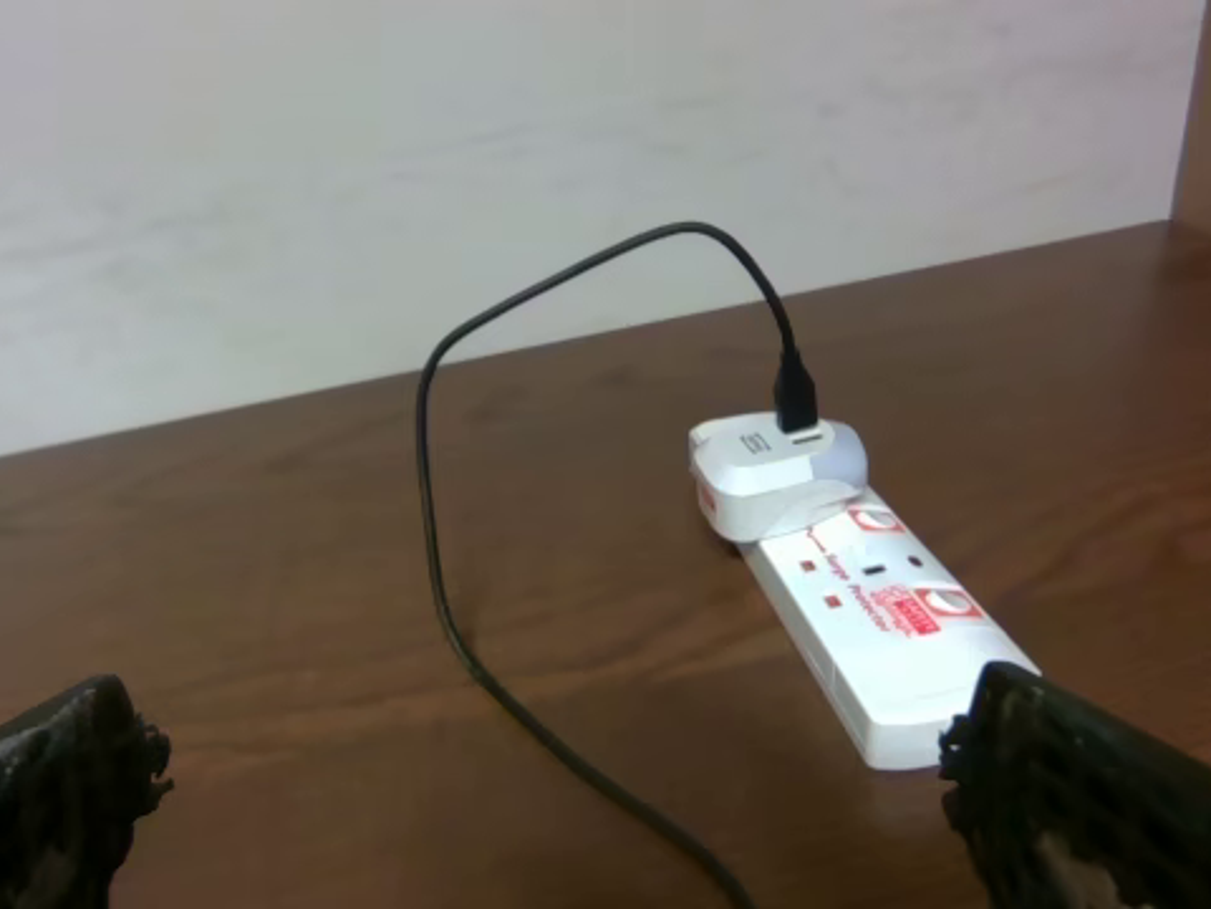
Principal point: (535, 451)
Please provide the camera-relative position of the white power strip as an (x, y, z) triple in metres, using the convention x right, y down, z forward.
0.127, 0.066, 0.284
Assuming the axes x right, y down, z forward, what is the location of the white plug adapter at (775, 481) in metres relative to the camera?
0.098, 0.012, 0.333
